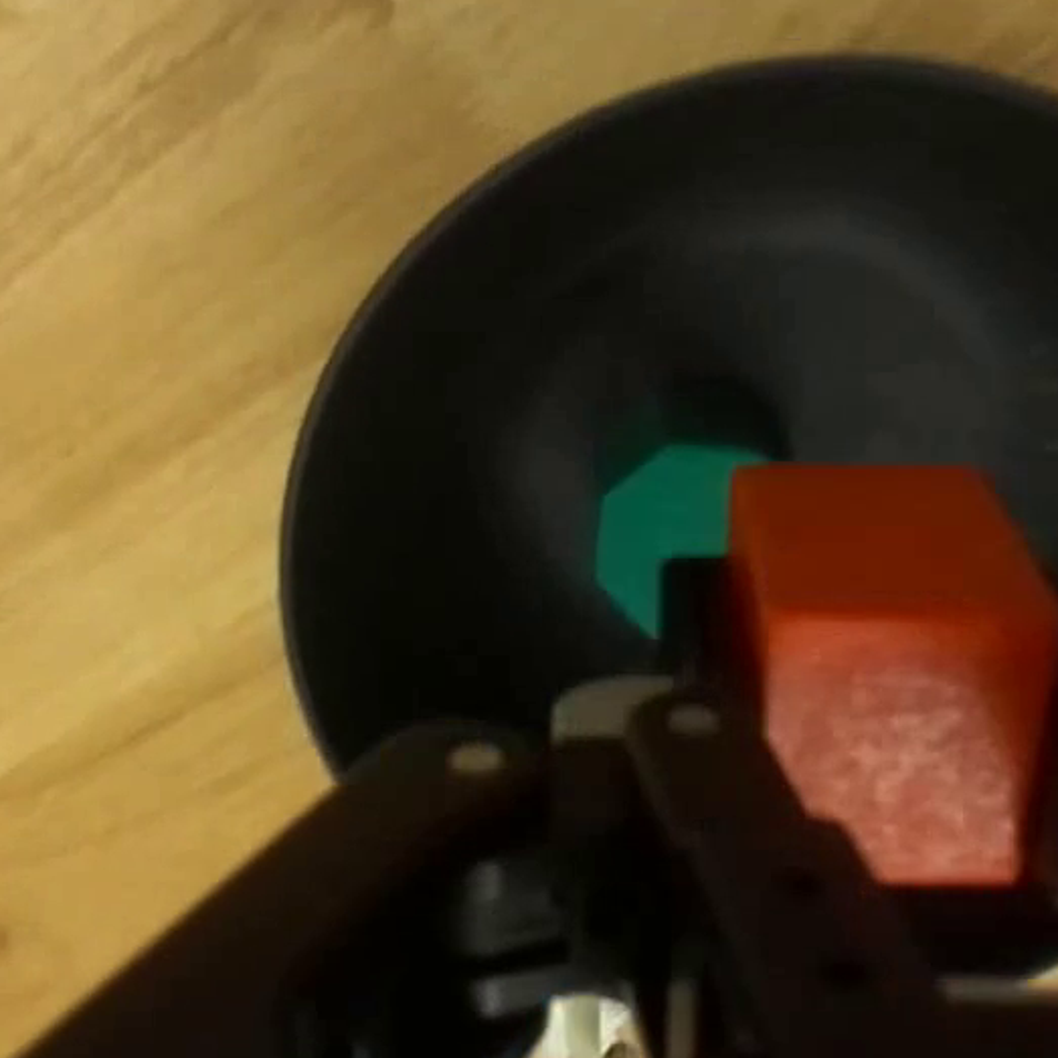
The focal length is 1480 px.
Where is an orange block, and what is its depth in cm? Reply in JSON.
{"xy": [893, 591], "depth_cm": 13.8}
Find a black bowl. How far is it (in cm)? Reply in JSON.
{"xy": [830, 257], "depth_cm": 28.0}
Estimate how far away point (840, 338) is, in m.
0.287
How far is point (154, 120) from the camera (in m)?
0.275
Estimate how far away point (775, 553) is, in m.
0.145
